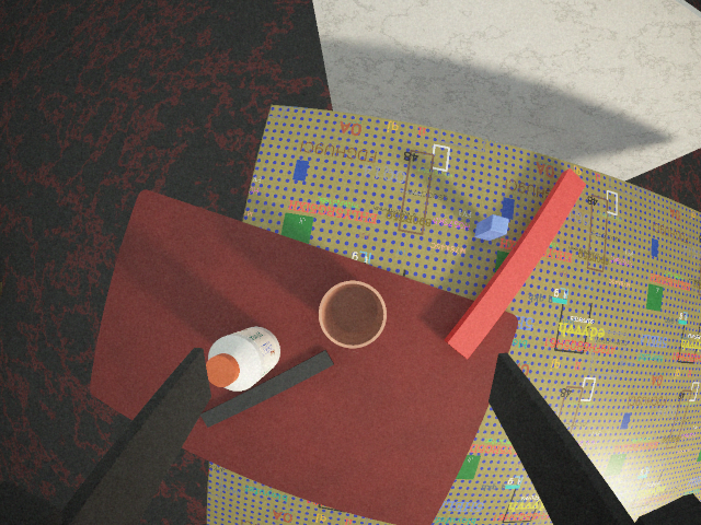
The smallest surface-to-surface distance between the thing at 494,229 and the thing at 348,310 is 13.8 centimeters.
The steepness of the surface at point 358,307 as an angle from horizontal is 0 degrees.
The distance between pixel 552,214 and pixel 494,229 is 10.6 centimeters.
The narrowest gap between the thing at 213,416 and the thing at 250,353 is 1.0 centimeters.
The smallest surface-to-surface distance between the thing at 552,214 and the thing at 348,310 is 8.2 centimeters.
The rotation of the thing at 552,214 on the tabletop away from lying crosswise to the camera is 51 degrees.
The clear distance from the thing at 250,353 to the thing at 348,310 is 6.7 centimeters.
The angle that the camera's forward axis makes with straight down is 4 degrees.
